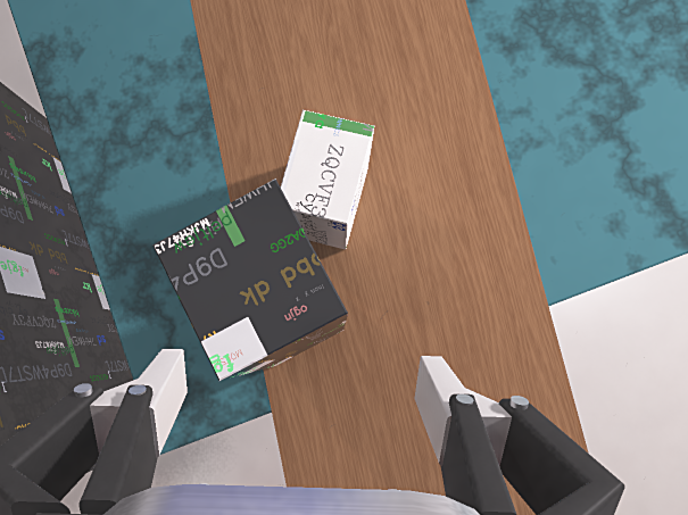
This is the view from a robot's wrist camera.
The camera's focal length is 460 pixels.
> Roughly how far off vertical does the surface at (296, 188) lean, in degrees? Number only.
90
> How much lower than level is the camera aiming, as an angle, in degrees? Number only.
79
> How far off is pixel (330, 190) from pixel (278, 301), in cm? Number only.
15.4
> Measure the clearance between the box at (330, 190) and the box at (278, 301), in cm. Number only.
1.9
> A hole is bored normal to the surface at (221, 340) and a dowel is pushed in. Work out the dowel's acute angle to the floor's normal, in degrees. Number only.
0
